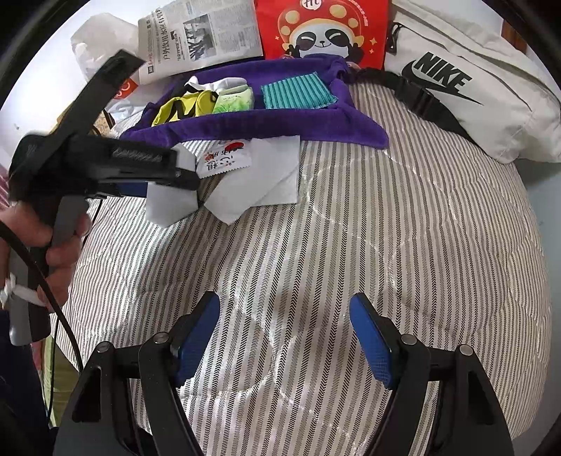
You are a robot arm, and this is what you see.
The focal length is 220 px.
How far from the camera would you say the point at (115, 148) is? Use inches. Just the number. 3.2
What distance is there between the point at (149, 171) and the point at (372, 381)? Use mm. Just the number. 206
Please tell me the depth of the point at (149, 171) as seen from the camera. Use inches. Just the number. 4.4
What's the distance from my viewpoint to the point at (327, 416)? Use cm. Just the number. 11.3
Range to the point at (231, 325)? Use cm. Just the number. 15.2
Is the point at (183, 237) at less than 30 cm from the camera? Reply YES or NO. YES
